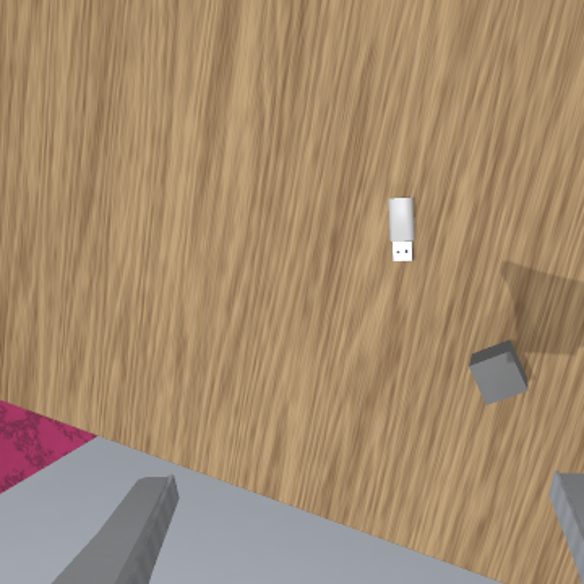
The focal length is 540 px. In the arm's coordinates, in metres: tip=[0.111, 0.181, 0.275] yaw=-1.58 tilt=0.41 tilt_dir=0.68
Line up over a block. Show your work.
Block: pixel (498, 372)
Going straight down, the gripper lands at: (473, 268)
Gap right in the picture ~ 0.017 m
Gap up in the picture ~ -0.055 m
Picture right, in the arm's axes = (cos(yaw), sin(yaw)) = (cos(-1.58), sin(-1.58)) = (-0.009, -1.000)
Picture up, in the arm's axes = (-sin(yaw), cos(yaw)) = (1.000, -0.009)
Move = gap right * picture right + gap up * picture up = 0.017 * (-0.009, -1.000) + (-0.055) * (1.000, -0.009) = (-0.055, -0.017) m
Target = tip + move = (0.111, 0.181) + (-0.055, -0.017) = (0.056, 0.164) m
Distance to move = sqrt((-0.055)**2 + (-0.017)**2) = 0.058 m
Lined up already (within 0.02 m)? 0.058 >= 0.02, so no
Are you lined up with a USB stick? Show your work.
USB stick: pixel (401, 227)
Going straight down, the gripper lands at: (473, 268)
Gap right in the picture ~ -0.042 m
Gap up in the picture ~ 0.025 m
Picture right, in the arm's axes = (cos(yaw), sin(yaw)) = (cos(-1.58), sin(-1.58)) = (-0.009, -1.000)
Picture up, in the arm's axes = (-sin(yaw), cos(yaw)) = (1.000, -0.009)
Move = gap right * picture right + gap up * picture up = -0.042 * (-0.009, -1.000) + 0.025 * (1.000, -0.009) = (0.025, 0.042) m
Target = tip + move = (0.111, 0.181) + (0.025, 0.042) = (0.136, 0.223) m
Distance to move = sqrt(0.025**2 + 0.042**2) = 0.049 m
Lined up (within 0.02 m)? 0.049 >= 0.02, so no
